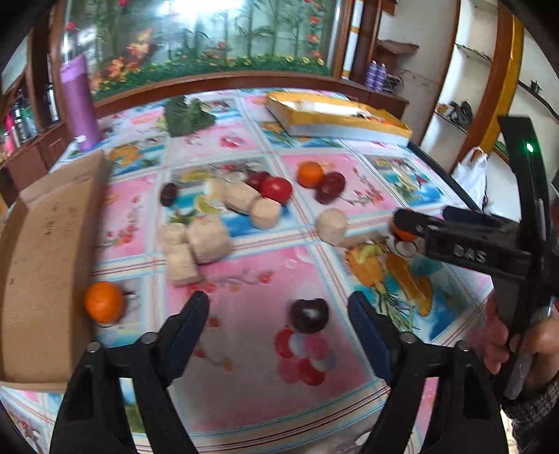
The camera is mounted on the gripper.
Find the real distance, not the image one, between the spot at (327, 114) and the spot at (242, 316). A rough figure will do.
A string stretched from the spot at (327, 114) to the spot at (242, 316) would measure 32 cm.
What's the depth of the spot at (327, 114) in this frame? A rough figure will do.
The spot at (327, 114) lies at roughly 30 cm from the camera.
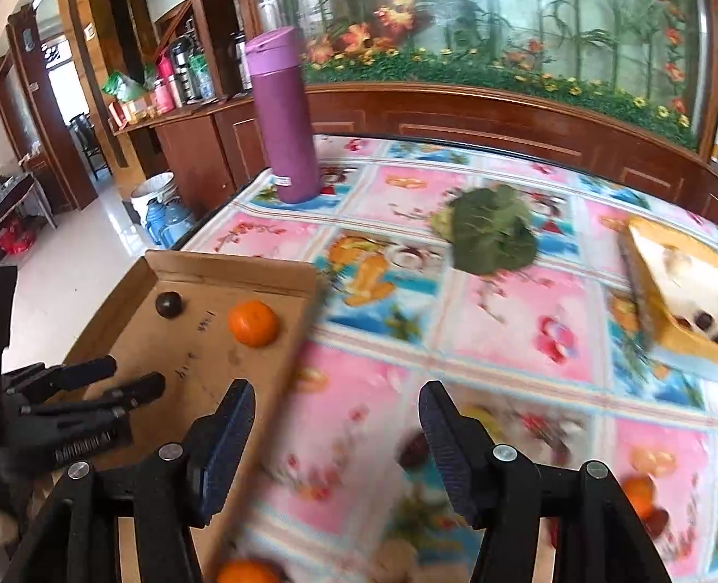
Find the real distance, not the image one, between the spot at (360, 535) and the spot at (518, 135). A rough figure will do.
A string stretched from the spot at (360, 535) to the spot at (518, 135) would measure 120 cm.
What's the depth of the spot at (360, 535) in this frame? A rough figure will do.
The spot at (360, 535) lies at roughly 16 cm from the camera.
